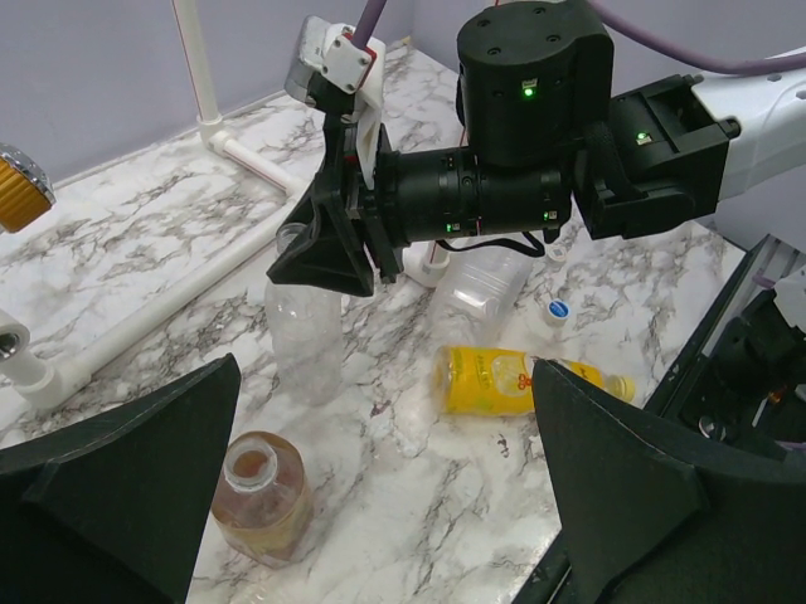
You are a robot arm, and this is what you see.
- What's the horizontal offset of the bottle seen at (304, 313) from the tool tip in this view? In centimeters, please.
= left: 7.3
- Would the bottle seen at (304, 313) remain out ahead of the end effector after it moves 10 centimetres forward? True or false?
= true
